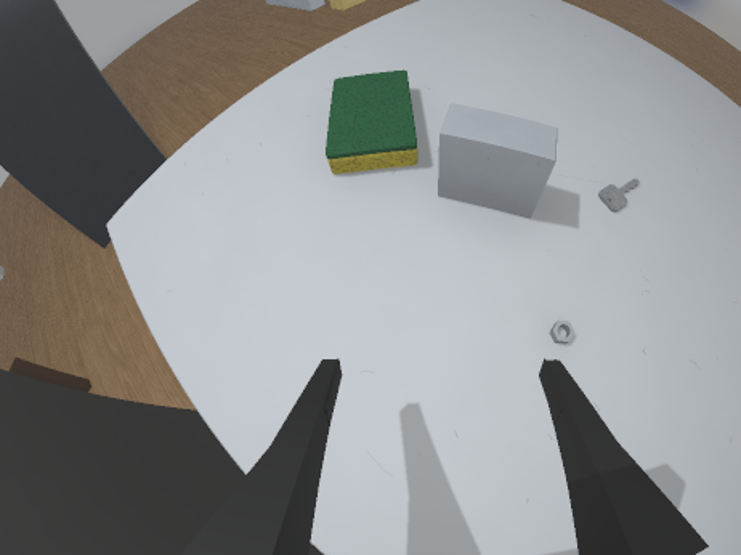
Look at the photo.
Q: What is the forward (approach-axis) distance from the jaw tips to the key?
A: 138 millimeters
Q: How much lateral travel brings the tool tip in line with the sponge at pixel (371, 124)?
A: left 48 millimeters
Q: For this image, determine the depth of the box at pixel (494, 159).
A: 186 millimeters
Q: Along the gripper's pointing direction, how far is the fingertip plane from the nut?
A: 56 millimeters
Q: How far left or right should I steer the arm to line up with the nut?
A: right 81 millimeters
